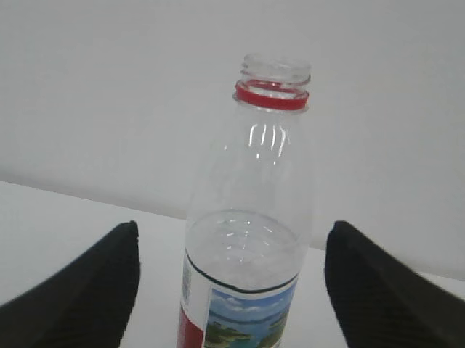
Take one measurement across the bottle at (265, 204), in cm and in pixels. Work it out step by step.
Real span ≈ 13.8 cm
Edge pixels: (192, 199), (311, 208)
Span in the image = √((311 − 192)² + (208 − 199)²) = 119 px
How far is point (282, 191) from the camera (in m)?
0.397
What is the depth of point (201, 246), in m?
0.173
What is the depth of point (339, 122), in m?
0.354
